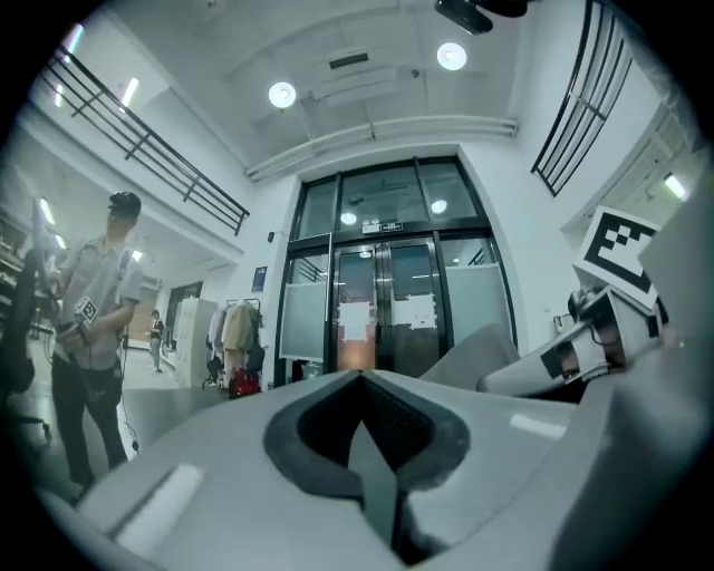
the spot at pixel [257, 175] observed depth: 3.34 m
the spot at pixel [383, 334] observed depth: 2.16 m
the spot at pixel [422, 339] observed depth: 2.01 m
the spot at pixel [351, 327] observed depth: 2.31 m
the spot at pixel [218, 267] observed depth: 3.15 m
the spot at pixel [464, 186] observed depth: 2.54 m
